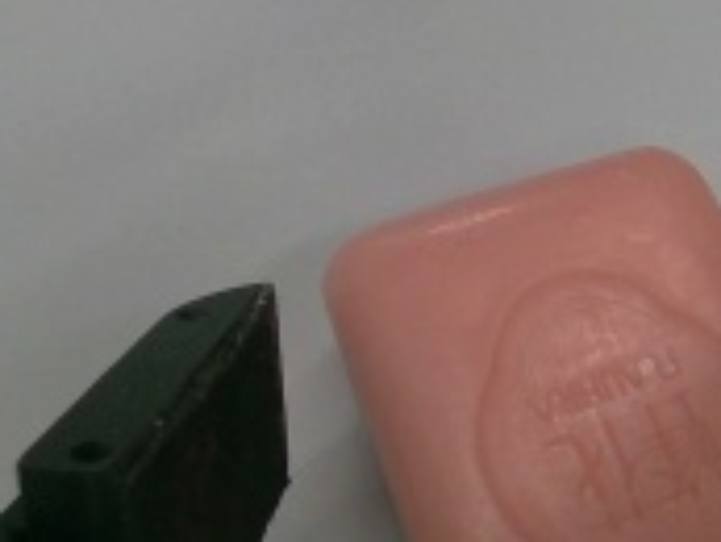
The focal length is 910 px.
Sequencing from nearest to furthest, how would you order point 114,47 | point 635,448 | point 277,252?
point 635,448, point 277,252, point 114,47

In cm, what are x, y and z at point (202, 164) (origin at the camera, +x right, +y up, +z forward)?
(-2.5, 1.7, 15.2)

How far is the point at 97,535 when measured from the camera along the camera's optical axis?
68 millimetres

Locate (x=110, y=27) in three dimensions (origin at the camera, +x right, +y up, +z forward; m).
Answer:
(-0.043, 0.042, 0.166)

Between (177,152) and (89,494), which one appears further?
(177,152)

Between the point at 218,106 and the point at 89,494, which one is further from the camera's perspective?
the point at 218,106

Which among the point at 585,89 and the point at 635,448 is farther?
the point at 585,89

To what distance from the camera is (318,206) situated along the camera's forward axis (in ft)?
0.482

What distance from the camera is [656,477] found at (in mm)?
95

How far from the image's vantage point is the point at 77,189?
15.2 centimetres

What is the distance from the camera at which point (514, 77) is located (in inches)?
6.07

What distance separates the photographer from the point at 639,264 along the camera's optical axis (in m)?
0.107

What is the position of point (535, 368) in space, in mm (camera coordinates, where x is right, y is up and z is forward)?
(20, -11, 102)

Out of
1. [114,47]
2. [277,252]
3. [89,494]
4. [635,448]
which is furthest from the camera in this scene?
[114,47]

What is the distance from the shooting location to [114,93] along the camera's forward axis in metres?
0.160

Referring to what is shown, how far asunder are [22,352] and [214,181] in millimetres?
38

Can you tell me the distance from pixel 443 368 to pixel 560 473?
0.018 meters

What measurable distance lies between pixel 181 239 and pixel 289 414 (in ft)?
0.111

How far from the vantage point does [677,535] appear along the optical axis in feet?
0.304

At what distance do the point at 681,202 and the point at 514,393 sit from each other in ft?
0.113

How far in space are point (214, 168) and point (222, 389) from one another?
73mm

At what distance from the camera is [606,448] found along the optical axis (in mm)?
97
